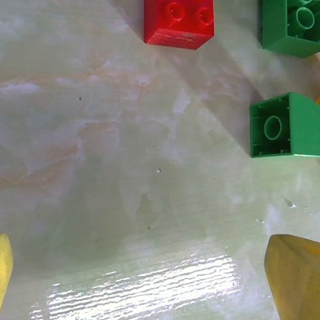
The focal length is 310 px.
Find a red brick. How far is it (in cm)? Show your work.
Pixel: (179, 9)
Endpoints: (144, 9), (214, 9)
Size in the image = 214 - 144 = 70 px
Physical size ≈ 3.6 cm
Depth = focal length * physical size / size in the image = 310 * 3.6 / 70 = 15.9 cm
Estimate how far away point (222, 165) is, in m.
0.171
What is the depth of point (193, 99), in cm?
17.1
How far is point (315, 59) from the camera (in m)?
0.201
